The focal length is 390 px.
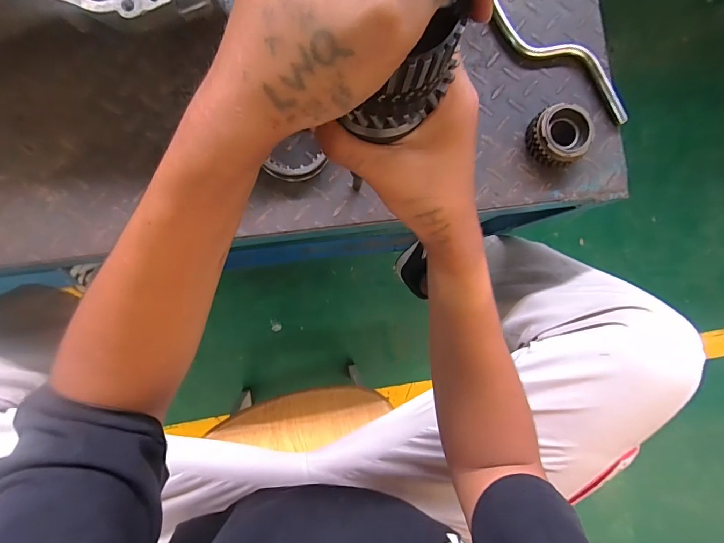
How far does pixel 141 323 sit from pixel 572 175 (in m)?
0.46

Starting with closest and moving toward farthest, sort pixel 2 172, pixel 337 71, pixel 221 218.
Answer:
pixel 337 71 < pixel 221 218 < pixel 2 172

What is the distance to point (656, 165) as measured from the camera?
1.32 metres

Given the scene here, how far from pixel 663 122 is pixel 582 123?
1.21m

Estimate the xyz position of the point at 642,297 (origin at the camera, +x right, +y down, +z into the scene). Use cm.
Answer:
(31.3, 2.9, 43.7)

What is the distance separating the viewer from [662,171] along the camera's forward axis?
4.311ft

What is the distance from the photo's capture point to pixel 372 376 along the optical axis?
43.79 inches

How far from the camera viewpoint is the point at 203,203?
0.19 meters

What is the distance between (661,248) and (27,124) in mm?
1629

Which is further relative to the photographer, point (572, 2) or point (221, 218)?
point (572, 2)

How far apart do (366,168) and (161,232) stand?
0.12m

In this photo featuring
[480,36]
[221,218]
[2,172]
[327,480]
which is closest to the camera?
[221,218]

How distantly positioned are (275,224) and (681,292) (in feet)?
4.69

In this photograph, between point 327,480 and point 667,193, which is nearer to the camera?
point 327,480

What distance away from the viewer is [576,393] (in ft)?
1.37

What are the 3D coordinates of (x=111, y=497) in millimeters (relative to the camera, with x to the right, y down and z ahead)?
(-156, 141, 244)

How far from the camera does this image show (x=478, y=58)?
17.68 inches

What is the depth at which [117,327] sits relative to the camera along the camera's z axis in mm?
233

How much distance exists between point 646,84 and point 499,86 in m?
1.26

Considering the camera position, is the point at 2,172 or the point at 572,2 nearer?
the point at 2,172

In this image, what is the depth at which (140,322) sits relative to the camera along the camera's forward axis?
23.7 cm

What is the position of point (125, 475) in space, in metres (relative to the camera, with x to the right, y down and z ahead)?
(-0.154, 0.133, 0.255)

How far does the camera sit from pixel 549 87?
461mm
